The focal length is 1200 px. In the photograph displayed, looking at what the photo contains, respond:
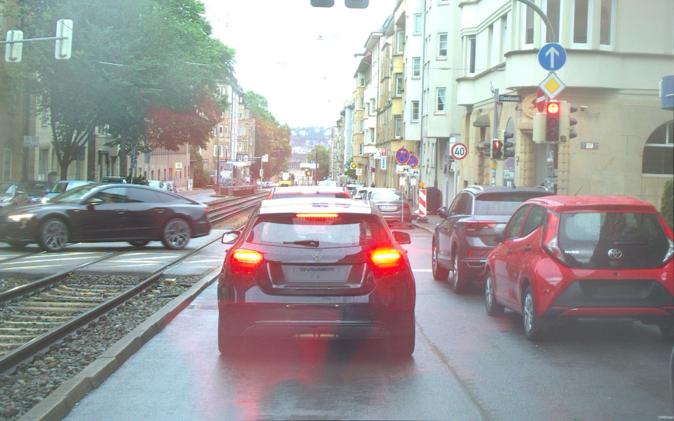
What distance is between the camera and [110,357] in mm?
10574

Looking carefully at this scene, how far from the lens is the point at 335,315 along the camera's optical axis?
10.3 m

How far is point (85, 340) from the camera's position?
12.2 meters

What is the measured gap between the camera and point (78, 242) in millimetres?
24936

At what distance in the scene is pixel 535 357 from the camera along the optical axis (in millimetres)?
11207

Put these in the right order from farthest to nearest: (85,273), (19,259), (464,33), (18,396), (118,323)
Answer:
(464,33), (19,259), (85,273), (118,323), (18,396)

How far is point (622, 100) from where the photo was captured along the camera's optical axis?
3700 cm

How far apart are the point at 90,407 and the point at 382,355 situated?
3.20 m

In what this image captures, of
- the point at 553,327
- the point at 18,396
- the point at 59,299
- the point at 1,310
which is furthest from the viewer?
the point at 59,299

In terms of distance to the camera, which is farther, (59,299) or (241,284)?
(59,299)

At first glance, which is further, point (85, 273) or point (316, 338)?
point (85, 273)

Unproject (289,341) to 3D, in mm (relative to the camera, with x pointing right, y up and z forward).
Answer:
(-386, -1159, 10358)

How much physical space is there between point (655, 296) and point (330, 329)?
3459 mm

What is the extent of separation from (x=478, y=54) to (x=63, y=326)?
39547 mm

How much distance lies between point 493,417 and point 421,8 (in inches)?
2709

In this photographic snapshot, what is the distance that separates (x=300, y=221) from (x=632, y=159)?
28161mm

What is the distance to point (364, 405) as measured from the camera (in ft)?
28.1

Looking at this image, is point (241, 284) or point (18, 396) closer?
point (18, 396)

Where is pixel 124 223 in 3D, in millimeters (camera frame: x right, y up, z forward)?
(-4451, -369, 25431)

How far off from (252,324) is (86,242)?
50.2 feet

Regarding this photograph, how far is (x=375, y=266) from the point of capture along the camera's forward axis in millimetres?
10422

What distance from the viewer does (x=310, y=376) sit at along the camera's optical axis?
33.4 feet

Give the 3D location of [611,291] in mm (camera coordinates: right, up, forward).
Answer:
(2699, -825, 11724)
